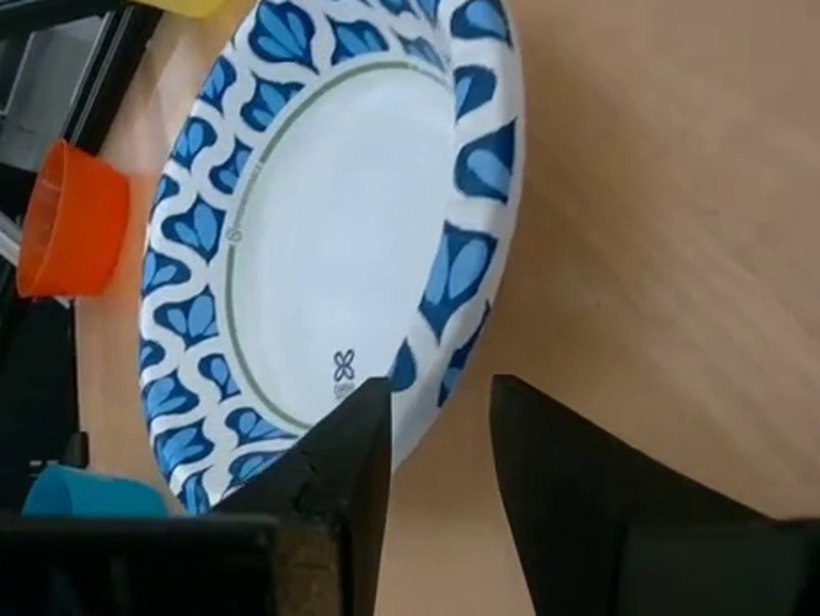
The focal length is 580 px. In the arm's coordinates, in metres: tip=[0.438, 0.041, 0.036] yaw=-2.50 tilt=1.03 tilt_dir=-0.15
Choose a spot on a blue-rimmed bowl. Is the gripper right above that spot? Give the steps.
Blue-rimmed bowl: at (327, 244)
Going straight down, the gripper lands at: (437, 397)
Gap right in the image ≈ -0.078 m
Gap up in the image ≈ 0.063 m
Image right, in the arm's axes = (cos(yaw), sin(yaw)) = (cos(-2.50), sin(-2.50)) = (-0.801, -0.598)
Image up, in the arm's axes = (-sin(yaw), cos(yaw)) = (0.598, -0.801)
Move = gap right × image right + gap up × image up = -0.078 × (-0.801, -0.598) + 0.063 × (0.598, -0.801) = (0.100, -0.004) m
Goal = tip + move = (0.438, 0.041) + (0.100, -0.004) = (0.538, 0.037) m
Length of the move = √(0.100² + (-0.004)²) = 0.100 m
Lined up (within 0.02 m)? 0.100 ≥ 0.02, so no
